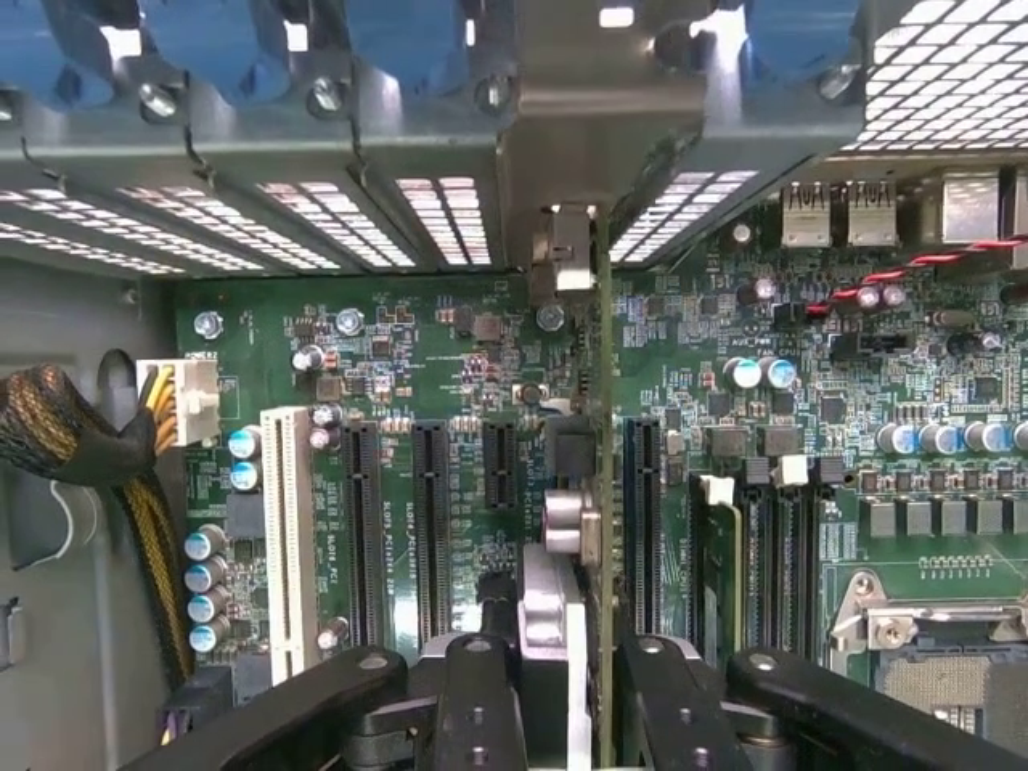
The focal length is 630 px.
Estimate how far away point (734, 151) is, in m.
0.082
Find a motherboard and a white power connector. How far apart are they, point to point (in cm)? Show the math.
Motherboard: pixel (823, 473), depth ≈ 17.1 cm
White power connector: pixel (198, 421), depth ≈ 17.4 cm
Difference across the image ≈ 17.2 cm
Depth difference = 17.4 - 17.1 = 0.3 cm
Distance = sqrt(difference across the image^2 + depth difference^2) = sqrt(17.2^2 + 0.3^2) = 17.2 cm
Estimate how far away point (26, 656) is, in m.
0.138
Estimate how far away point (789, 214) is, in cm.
16.9
